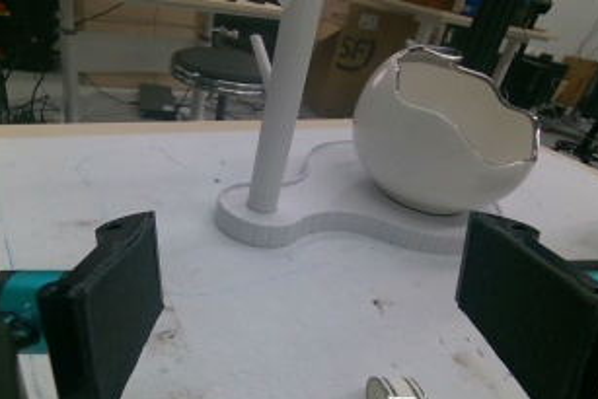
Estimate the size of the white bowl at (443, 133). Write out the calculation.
Real size ~ 12.5 cm
Opposite edges: (370, 80), (508, 194)
Size in pixels = sqrt((508 - 370)**2 + (194 - 80)**2) = 179 px
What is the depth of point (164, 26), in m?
1.728
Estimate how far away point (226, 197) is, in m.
0.280
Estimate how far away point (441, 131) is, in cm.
26.3
